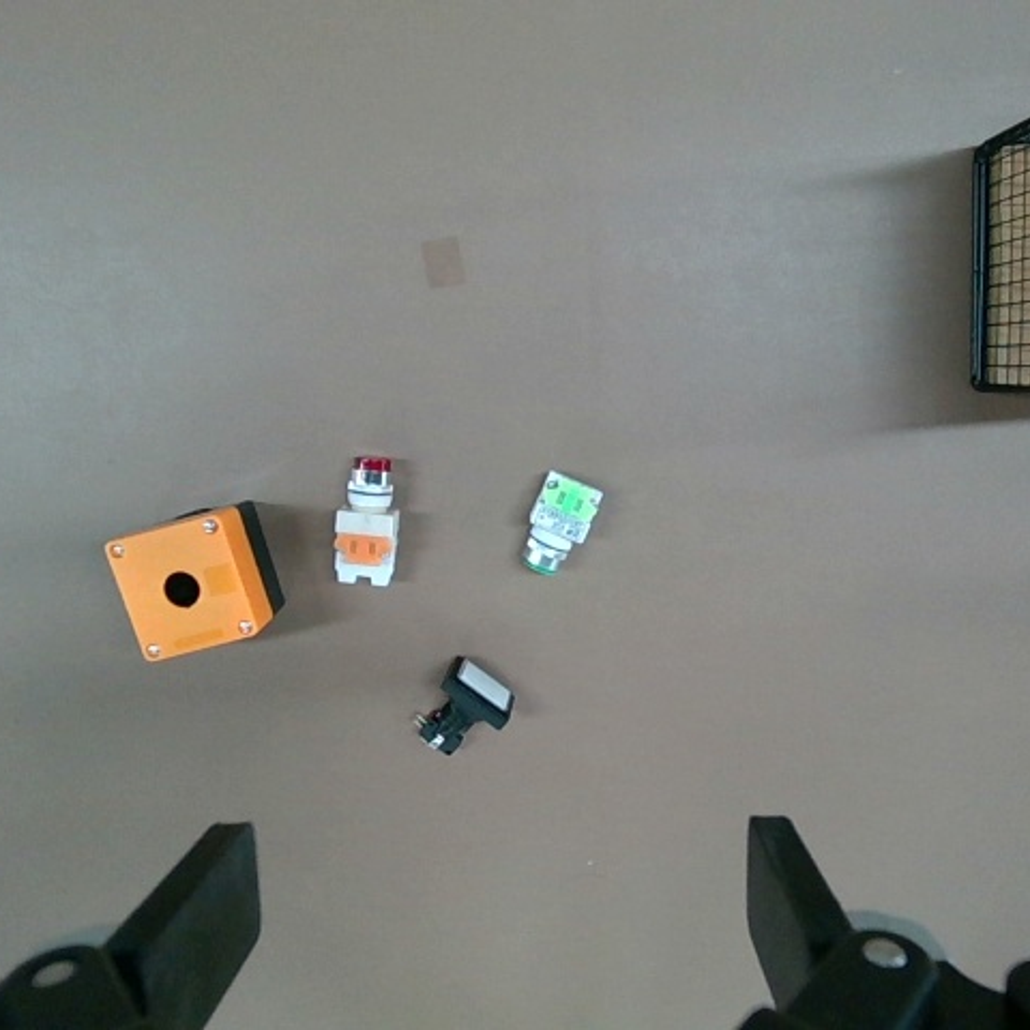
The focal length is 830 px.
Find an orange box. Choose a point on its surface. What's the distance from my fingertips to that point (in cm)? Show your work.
Where the fingertips would meet: pixel (508, 839), depth ~ 16.4 cm
Orange box: pixel (198, 584), depth ~ 50.5 cm
Forward = object depth - fingertip depth = 50.5 - 16.4 = 34.1 cm
Right of the fingertips ~ -21.0 cm
Down from the fingertips ~ -2.6 cm
Total distance = sqrt(forward**2 + right**2 + down**2) = sqrt(34.1**2 + (-21.0)**2 + (-2.6)**2) = 40.1 cm
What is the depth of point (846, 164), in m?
0.53
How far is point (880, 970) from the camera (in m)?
0.10
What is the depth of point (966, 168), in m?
0.53
